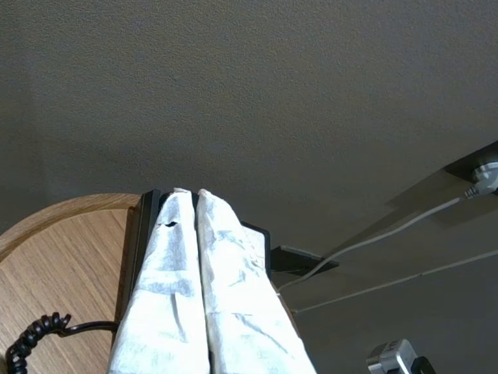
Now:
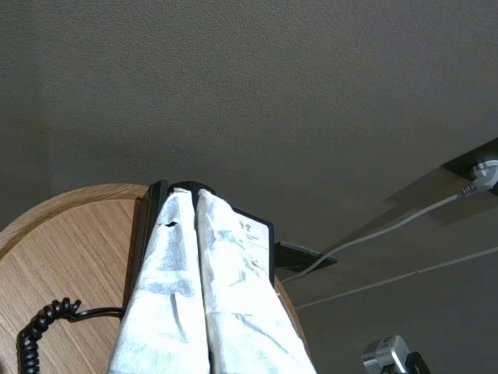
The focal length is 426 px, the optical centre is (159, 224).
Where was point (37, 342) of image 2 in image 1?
[26, 358]
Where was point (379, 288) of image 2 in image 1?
[383, 291]
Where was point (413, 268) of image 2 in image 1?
[417, 271]
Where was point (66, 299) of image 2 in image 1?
[56, 314]
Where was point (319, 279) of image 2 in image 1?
[322, 282]
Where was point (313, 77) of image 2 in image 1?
[307, 82]
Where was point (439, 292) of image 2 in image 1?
[444, 295]
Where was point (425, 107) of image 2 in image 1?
[424, 110]
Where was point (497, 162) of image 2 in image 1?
out of view
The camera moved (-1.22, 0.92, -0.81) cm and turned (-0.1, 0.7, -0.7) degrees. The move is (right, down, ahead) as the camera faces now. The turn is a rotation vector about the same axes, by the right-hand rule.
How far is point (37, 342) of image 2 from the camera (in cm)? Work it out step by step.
In image 1: (26, 358)
Lens distortion: small
Corrected for the turn = (26, 358) rotated by (0.1, -0.7, 0.7) degrees = (19, 356)
Parallax in x = 19 - 37 = -18 px
Pixels from centre = 19 - 159 = -140 px
Depth = (focal length * move right - pixels from centre * move ahead) / parallax = (426 * (-1.22) - (-140) * (-0.81)) / (-18) = (-519.72 - 113.4) / (-18) = -633.12 / (-18) = 35.2 cm
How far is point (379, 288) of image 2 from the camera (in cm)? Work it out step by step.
In image 1: (383, 291)
Lens distortion: small
Corrected for the turn = (383, 291) rotated by (0.1, -0.7, 0.7) degrees = (376, 293)
Parallax in y = 293 - 288 = 5 px, too small to triangulate
Depth by eye ~ 101.2 cm
